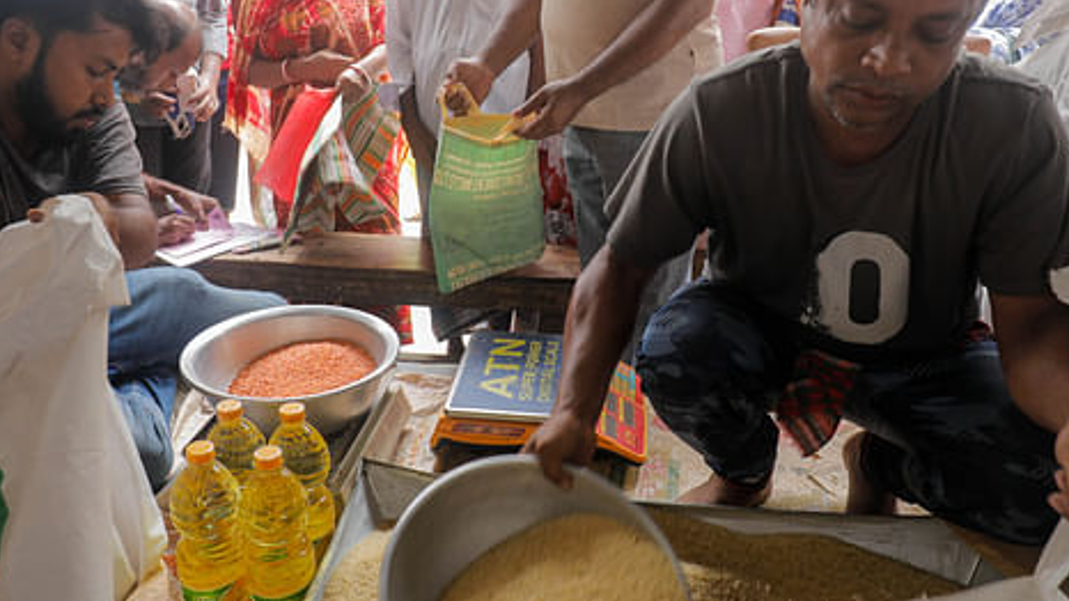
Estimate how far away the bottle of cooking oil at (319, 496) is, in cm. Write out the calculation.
Opposite edges: (281, 405), (332, 538)
Real size ≈ 21.5 cm
Size in the image = √((332 - 281)² + (538 - 405)²) = 142 px
Focal length ≈ 850 px
Depth = focal length · real size / size in the image = 850 · 21.5 / 142 = 128.7 cm
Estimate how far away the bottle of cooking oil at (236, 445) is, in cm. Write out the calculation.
Opposite edges: (223, 399), (245, 481)
Real size ≈ 12.8 cm
Size in the image = √((245 - 223)² + (481 - 399)²) = 85 px
Depth = focal length · real size / size in the image = 850 · 12.8 / 85 = 128.0 cm
